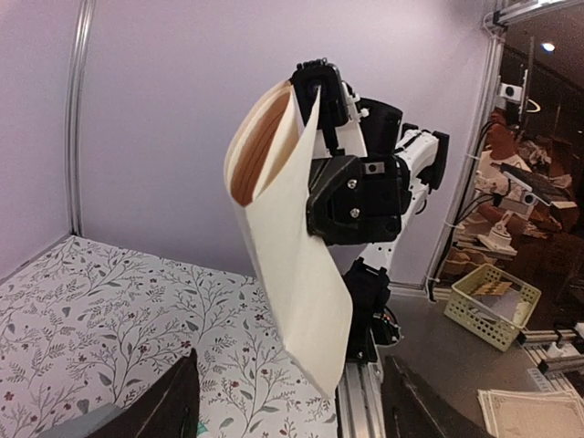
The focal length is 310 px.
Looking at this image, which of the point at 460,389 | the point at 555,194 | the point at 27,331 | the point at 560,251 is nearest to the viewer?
the point at 27,331

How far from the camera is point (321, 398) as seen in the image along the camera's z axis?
1.393 feet

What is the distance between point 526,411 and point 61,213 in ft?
3.887

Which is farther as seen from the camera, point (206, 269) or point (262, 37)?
point (206, 269)

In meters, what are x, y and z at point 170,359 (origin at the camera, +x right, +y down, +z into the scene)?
(-0.192, 0.232, 0.442)

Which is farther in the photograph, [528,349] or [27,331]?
[528,349]

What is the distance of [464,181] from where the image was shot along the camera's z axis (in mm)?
683

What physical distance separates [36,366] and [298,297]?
1.576 ft

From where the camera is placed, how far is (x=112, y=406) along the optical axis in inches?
12.39

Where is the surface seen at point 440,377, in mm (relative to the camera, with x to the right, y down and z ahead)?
(284, 305, 485)

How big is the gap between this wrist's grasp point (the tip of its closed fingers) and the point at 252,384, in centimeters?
40.2

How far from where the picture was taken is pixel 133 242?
2.601 ft

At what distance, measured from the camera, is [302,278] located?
0.157 meters

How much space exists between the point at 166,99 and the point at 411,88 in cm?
57.0

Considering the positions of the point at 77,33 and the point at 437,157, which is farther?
the point at 77,33

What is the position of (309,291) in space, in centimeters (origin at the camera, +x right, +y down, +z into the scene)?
(1.1, 4.1, 16.5)

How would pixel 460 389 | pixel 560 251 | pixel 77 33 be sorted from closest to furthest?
1. pixel 460 389
2. pixel 77 33
3. pixel 560 251

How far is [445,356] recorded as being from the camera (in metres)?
0.544

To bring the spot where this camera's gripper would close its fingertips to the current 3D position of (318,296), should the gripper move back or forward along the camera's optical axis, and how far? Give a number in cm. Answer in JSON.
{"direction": "forward", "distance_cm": 8.3}

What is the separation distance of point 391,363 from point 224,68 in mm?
692

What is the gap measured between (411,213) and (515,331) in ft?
1.274

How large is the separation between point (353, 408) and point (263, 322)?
0.244 meters

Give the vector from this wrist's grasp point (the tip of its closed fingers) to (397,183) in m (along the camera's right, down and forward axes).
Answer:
(0.082, -0.076, 0.134)

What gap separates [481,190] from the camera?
0.688 m

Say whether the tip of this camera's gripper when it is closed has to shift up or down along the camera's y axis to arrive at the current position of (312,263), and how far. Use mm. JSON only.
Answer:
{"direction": "up", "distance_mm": 25}

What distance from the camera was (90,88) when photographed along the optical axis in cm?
65.5

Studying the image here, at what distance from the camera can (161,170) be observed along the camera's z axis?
0.723m
